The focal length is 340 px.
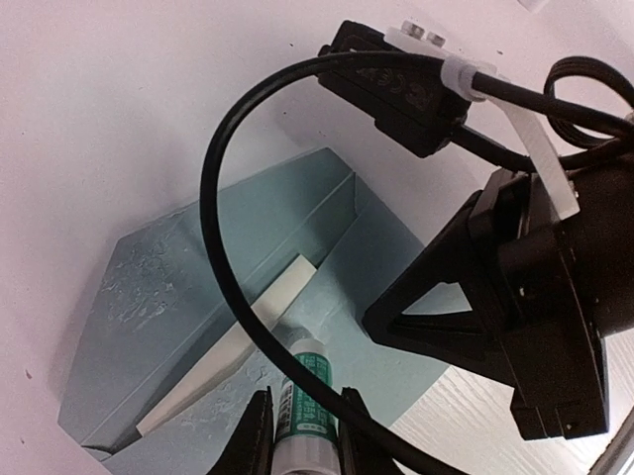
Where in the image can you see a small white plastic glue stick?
(300, 394)

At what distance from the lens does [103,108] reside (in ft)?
0.55

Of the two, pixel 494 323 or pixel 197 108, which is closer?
pixel 494 323

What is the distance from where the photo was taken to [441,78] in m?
0.08

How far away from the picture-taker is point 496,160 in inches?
3.65

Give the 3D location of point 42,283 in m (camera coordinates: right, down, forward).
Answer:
(-0.157, 0.030, 0.155)

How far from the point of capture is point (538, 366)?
0.07 m

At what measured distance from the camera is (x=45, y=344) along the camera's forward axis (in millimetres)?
152

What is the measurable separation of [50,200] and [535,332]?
0.23 meters

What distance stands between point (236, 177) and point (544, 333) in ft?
0.48

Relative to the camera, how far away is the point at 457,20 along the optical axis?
18.1 cm

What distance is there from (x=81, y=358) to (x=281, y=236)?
0.444 ft

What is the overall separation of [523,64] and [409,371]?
0.21 metres

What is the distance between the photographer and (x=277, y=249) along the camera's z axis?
0.16 metres

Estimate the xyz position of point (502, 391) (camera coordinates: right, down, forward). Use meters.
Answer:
(0.115, 0.094, 0.160)

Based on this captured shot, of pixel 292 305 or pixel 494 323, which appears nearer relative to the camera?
pixel 494 323

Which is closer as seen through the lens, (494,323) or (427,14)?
(494,323)

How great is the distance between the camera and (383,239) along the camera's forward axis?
6.48 inches
